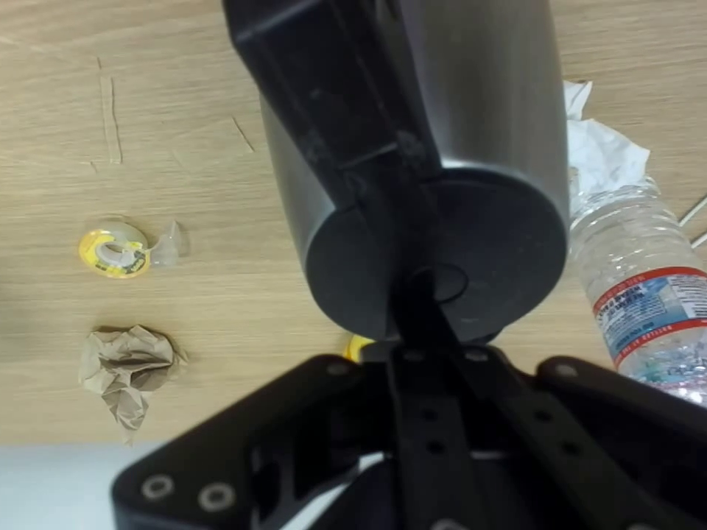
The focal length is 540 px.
Between the spot at <132, 397> and the spot at <570, 375>, which is nearer the lens?
the spot at <570, 375>
Can you tell how far the spot at <281, 345> is from the camera? (Unit: mm)
approximately 559 millimeters
Is the spot at <65, 422> located more distant from the camera compared to the spot at <5, 40>? Reply YES or NO.
YES
Tell me if the spot at <30, 51> is beyond 630 millimeters from the camera. Reply YES or NO.
NO
